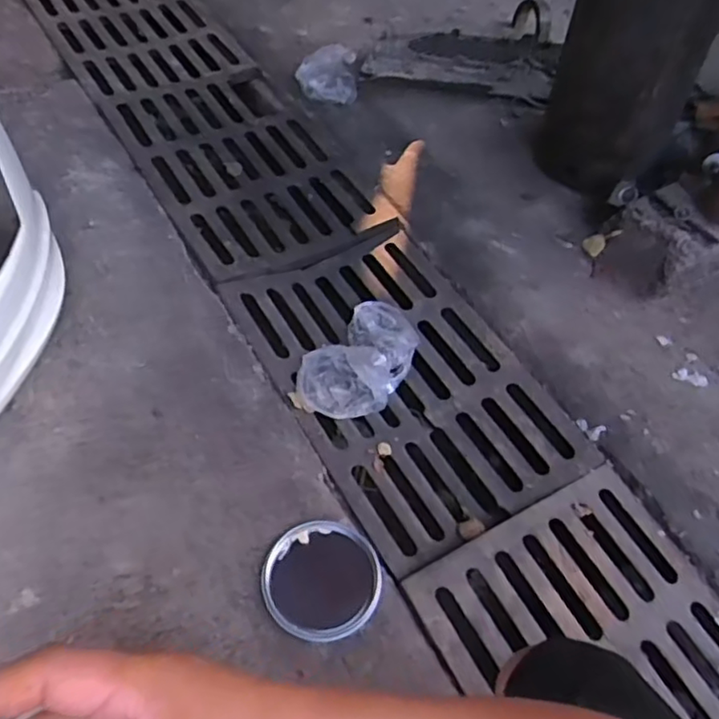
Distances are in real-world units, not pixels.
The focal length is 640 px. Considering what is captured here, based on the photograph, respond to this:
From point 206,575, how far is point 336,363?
403mm

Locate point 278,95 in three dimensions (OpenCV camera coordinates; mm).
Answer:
(-200, -655, 1583)

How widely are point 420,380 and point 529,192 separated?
1.862 feet

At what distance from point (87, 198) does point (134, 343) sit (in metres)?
0.389

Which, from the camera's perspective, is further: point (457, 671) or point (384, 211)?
point (384, 211)

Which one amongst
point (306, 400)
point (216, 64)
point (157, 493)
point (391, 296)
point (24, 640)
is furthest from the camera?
point (216, 64)

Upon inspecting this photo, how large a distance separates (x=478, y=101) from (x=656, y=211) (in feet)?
2.037

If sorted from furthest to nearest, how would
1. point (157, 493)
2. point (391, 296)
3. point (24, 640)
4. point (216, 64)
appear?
point (216, 64)
point (391, 296)
point (157, 493)
point (24, 640)

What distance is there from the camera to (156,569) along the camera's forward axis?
0.834 metres

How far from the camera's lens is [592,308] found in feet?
4.062

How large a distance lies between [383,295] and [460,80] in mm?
771

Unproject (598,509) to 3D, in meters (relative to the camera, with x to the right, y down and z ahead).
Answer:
(0.367, 0.230, 0.981)

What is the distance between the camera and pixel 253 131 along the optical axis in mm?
1432

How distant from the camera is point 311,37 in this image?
5.462ft

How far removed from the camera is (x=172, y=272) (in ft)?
3.790

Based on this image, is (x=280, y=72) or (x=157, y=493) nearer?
(x=157, y=493)

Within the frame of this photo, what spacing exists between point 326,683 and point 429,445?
0.399 meters

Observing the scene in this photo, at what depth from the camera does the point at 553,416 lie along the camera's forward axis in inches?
42.38

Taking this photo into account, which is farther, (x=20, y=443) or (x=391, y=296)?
(x=391, y=296)

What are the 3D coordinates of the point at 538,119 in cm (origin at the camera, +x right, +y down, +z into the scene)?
(44.4, -59.5, 158.1)

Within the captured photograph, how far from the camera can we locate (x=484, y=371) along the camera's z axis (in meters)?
1.125

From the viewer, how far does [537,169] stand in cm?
139.4

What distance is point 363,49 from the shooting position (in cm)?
159.1
